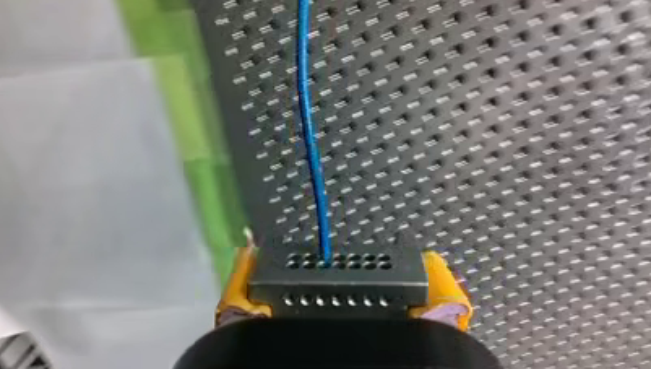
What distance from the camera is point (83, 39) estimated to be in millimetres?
359

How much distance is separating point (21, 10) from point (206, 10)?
0.138 meters

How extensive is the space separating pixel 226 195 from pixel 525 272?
255 mm

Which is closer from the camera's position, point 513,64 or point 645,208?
point 513,64

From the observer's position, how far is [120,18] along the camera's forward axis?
1.141 ft

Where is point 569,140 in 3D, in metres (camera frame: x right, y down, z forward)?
(0.171, -0.031, 0.343)

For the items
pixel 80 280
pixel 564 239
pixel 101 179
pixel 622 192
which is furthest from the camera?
pixel 80 280

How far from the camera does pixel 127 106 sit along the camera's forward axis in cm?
38.1

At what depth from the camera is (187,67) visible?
0.357 meters

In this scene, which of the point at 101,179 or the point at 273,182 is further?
the point at 101,179

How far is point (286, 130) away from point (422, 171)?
4.24 inches

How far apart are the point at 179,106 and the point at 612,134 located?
1.023 ft

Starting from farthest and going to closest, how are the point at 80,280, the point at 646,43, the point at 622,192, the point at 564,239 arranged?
1. the point at 80,280
2. the point at 564,239
3. the point at 622,192
4. the point at 646,43

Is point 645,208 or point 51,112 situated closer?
point 645,208

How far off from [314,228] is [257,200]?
5.2 cm

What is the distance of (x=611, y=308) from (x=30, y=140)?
506 mm

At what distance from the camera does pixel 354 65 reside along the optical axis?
1.112ft

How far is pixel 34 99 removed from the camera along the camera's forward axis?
39.1 cm

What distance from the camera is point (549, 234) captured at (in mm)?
381

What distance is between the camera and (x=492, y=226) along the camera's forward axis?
1.264 ft

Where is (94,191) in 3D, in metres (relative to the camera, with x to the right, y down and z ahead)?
(-0.200, 0.006, 0.430)

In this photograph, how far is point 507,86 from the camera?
1.096 ft

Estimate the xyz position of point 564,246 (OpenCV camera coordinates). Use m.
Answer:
(0.189, 0.049, 0.384)
